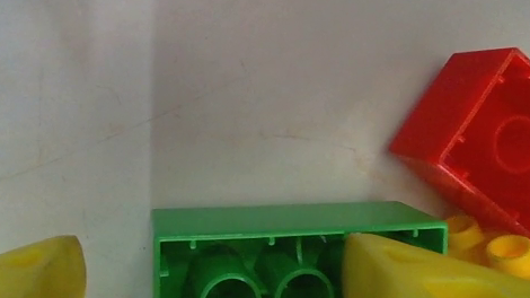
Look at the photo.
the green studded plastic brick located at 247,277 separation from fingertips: 0.8 centimeters.
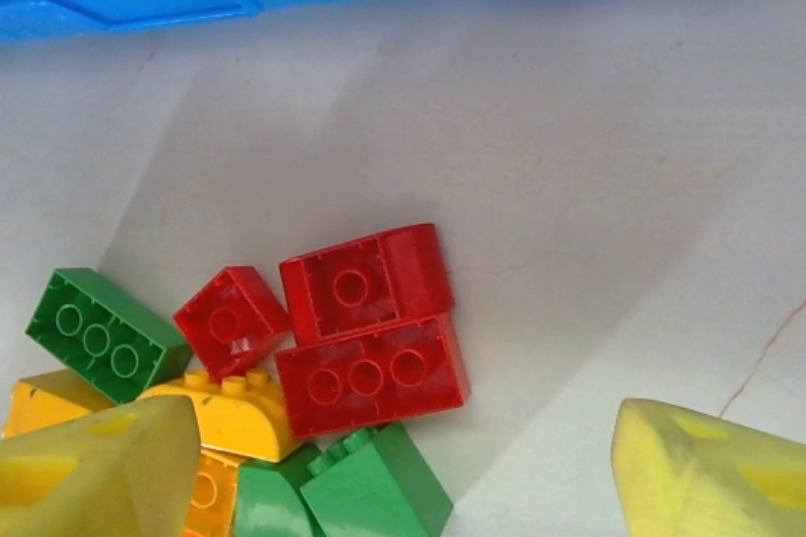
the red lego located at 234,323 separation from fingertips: 14.4 centimeters.
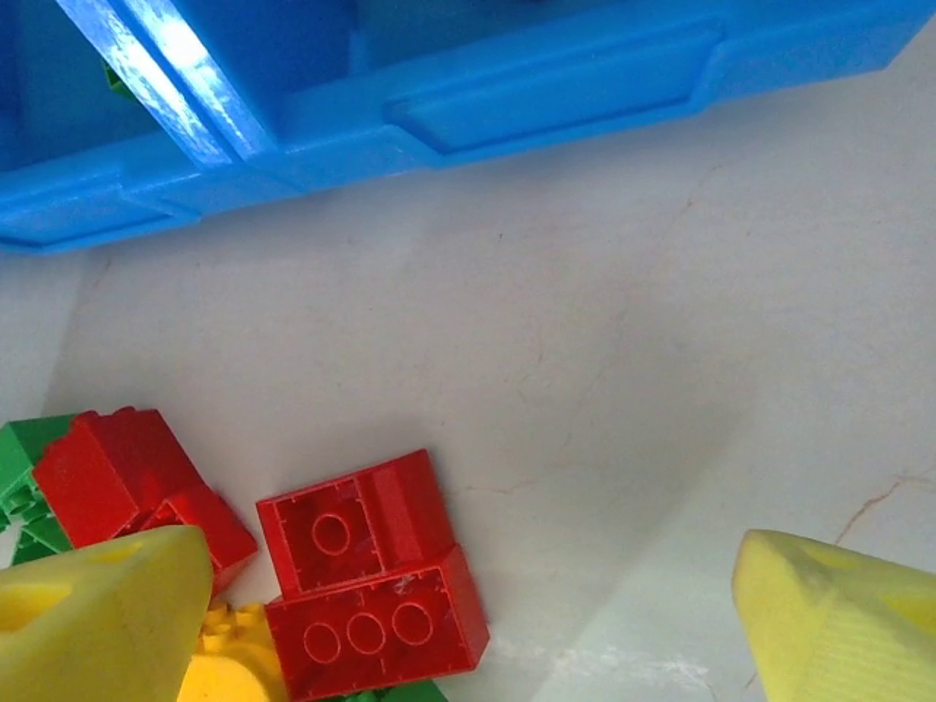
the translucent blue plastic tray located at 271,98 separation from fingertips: 11.4 centimeters.
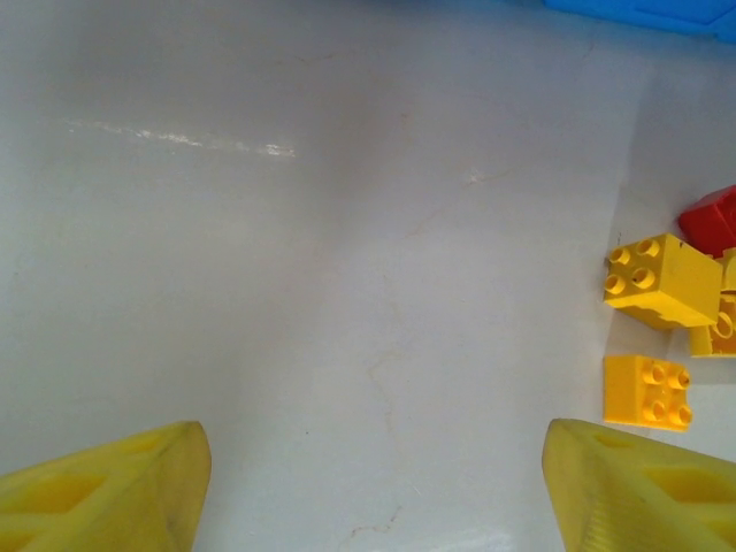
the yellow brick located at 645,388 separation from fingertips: 16.6 centimeters.
